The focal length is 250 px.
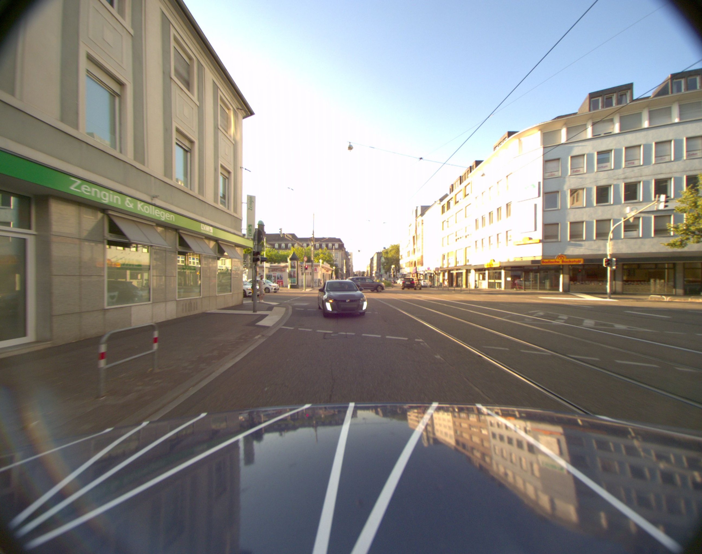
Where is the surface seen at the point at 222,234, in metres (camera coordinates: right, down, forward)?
(-5.85, -2.01, 11.08)

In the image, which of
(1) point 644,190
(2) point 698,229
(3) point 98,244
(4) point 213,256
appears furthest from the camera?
(1) point 644,190

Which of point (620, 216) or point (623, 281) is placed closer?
point (620, 216)

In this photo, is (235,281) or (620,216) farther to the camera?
(620,216)

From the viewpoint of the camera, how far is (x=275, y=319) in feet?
32.7

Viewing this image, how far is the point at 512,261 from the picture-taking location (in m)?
26.2

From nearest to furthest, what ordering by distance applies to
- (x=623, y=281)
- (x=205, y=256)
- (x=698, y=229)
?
(x=205, y=256) < (x=698, y=229) < (x=623, y=281)

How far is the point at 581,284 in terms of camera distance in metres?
22.9

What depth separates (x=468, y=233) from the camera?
121ft

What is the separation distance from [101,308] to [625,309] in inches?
841

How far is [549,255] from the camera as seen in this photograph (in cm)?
2365

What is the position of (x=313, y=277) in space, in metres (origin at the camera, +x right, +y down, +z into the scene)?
(-5.60, -0.32, 35.26)

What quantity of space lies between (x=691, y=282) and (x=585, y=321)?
87.3ft

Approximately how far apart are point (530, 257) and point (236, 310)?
2702 cm

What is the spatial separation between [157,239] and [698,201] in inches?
1299

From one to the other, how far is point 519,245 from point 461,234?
15284 mm

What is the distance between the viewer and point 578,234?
2289 cm

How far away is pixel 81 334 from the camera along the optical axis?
585 cm

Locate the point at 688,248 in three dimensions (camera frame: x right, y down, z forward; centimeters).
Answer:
(2709, -251, 1988)

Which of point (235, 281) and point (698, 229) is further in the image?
point (698, 229)

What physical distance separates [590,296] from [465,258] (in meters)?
18.1

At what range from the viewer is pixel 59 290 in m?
5.42

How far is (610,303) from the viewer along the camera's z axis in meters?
16.1
